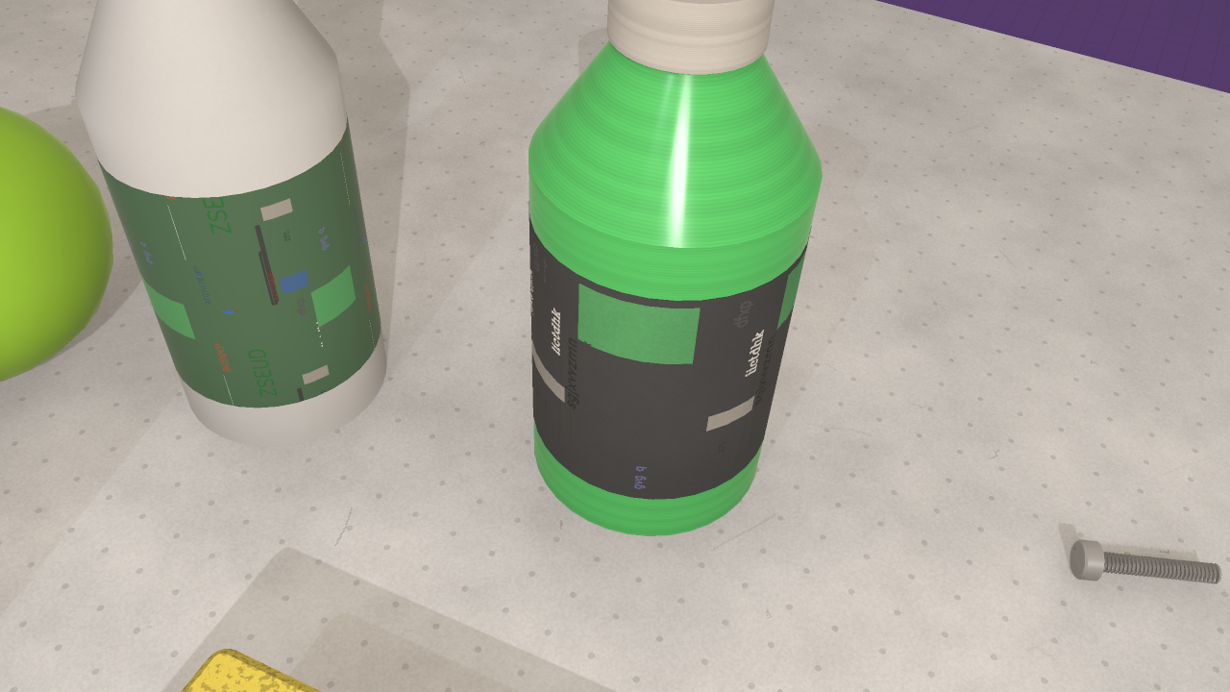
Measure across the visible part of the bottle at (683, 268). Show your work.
True size: about 5.6 cm
Endpoints: (530, 268), (801, 268)
Size in pixels = 801 - 530 = 271 px
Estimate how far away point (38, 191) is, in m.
0.244
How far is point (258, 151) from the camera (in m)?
0.204
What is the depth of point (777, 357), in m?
0.224
